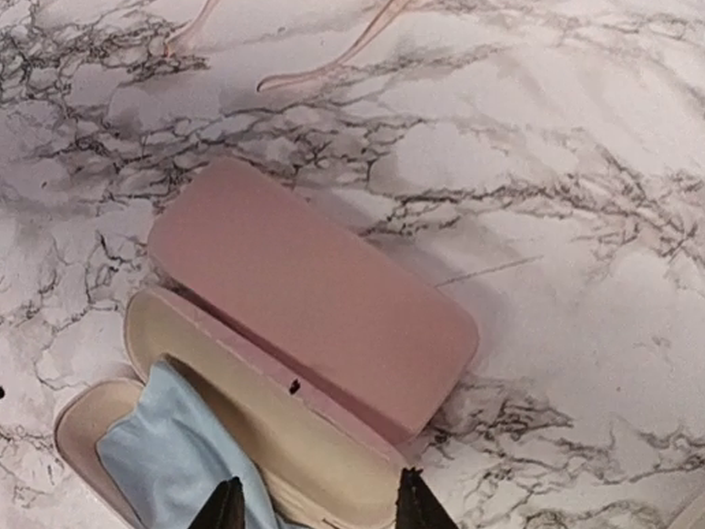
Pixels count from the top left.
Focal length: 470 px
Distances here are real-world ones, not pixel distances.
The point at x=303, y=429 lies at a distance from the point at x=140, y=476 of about 8.6 cm.
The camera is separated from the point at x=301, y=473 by 20.6 cm.
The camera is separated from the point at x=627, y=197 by 23.8 cm.
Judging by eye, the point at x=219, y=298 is 20.9 cm from the camera.
